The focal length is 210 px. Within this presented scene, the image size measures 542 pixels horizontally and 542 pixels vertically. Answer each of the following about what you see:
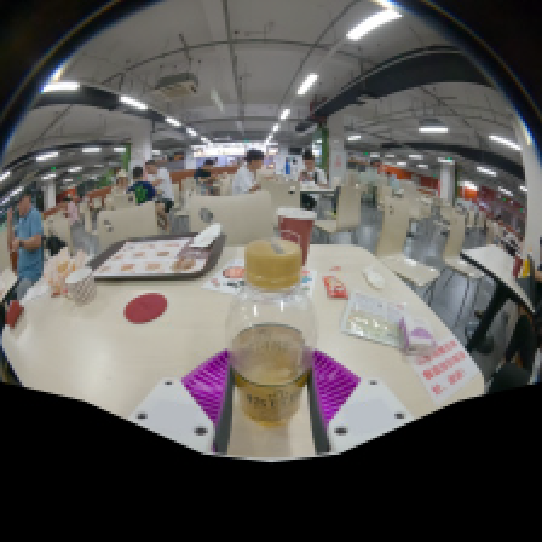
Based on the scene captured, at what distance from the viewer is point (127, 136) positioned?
470.5 centimetres

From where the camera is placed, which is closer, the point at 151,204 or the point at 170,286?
the point at 170,286

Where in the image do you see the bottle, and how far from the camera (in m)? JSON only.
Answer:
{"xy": [272, 347], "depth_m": 0.095}

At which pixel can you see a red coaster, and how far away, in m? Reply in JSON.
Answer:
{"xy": [146, 308], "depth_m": 0.335}

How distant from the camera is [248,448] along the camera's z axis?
0.145 meters

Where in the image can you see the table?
(97, 364)

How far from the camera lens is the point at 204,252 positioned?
54.9cm

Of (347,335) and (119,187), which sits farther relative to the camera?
(119,187)

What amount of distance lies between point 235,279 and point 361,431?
406 mm

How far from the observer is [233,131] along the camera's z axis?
22.107 feet

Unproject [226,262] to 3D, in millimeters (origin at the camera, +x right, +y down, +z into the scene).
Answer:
(-114, -18, 516)

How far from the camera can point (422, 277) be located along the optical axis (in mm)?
1112

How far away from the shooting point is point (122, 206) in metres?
1.824

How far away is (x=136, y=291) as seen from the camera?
382mm

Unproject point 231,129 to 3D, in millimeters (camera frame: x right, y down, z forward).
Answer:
(-1554, -5292, 6569)

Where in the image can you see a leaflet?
(441,368)

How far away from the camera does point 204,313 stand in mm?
339

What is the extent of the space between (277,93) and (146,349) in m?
6.603

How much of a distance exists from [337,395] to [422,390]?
0.703ft

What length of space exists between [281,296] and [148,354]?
0.254 meters

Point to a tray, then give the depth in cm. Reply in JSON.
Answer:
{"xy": [153, 257], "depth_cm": 51.5}

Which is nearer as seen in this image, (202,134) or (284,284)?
(284,284)
